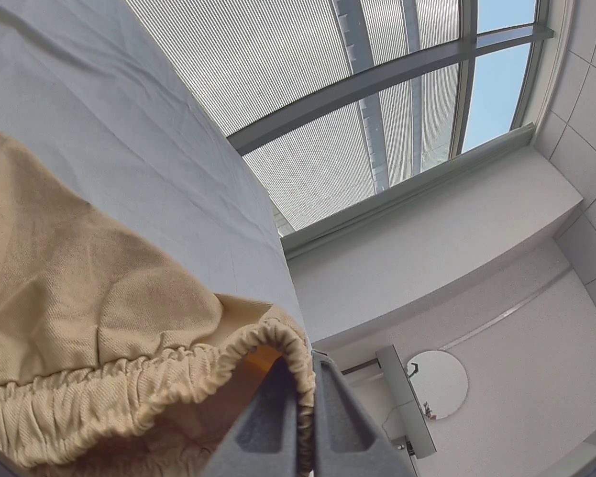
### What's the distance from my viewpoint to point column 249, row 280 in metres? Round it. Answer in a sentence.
Point column 249, row 280 sits about 0.8 m away.

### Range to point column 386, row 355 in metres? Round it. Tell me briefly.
Approximately 1.9 m.

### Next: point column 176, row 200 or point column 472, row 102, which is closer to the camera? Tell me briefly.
point column 176, row 200

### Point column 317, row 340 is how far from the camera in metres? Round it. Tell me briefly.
1.8 m, roughly.

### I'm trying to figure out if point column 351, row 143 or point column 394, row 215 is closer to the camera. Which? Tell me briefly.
point column 351, row 143

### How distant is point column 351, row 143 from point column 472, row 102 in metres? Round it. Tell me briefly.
About 1.1 m.

